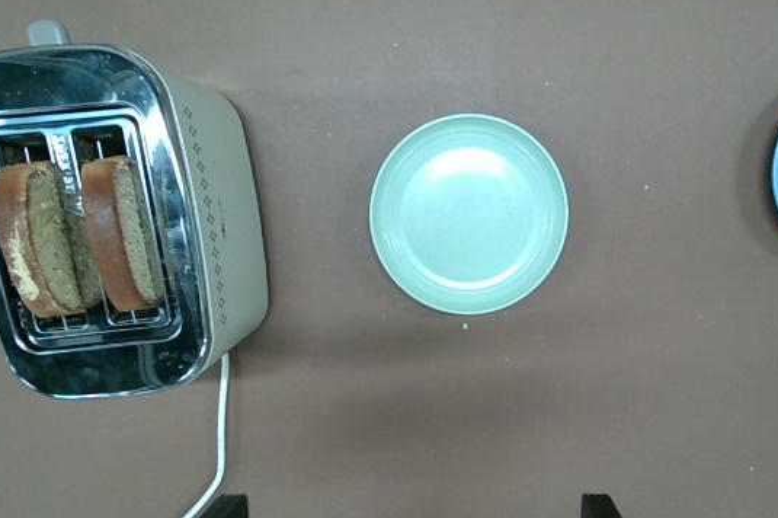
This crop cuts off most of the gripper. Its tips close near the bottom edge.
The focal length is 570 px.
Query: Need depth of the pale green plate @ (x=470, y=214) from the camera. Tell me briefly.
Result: It's 58.0 centimetres away.
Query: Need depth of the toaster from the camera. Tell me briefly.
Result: It's 45.6 centimetres away.
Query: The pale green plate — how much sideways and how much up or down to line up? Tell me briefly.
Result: It needs 2.8 centimetres to the right and 10.6 centimetres up.
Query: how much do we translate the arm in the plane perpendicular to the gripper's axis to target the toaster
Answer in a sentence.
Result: The offset is 17.6 centimetres to the left and 8.8 centimetres up.
